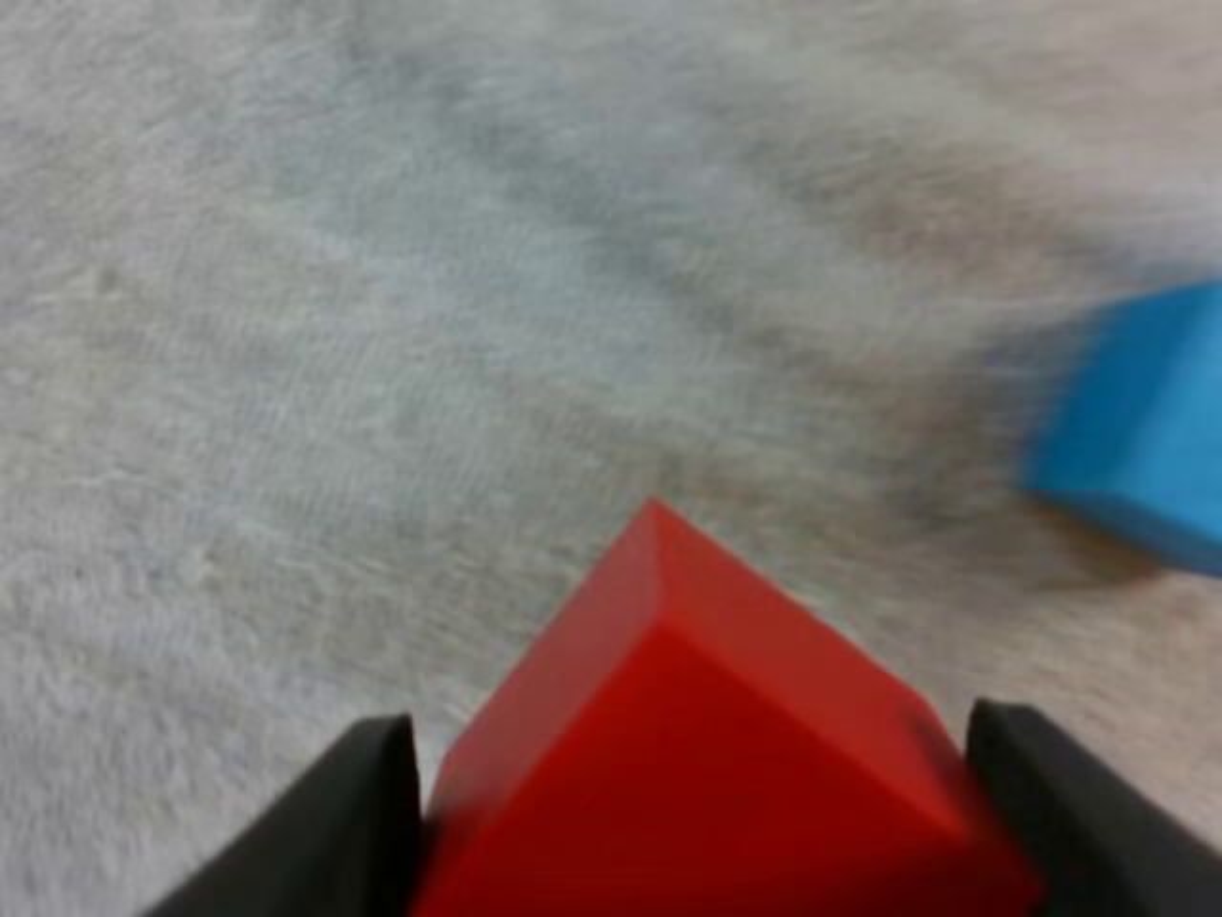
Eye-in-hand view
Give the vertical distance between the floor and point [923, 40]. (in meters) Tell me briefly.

It's 0.000 m up.

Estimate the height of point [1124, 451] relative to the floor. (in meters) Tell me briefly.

It's 0.029 m up.

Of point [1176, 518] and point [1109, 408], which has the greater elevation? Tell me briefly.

Point [1176, 518] is higher.

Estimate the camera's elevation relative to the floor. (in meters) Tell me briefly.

It's 0.215 m up.

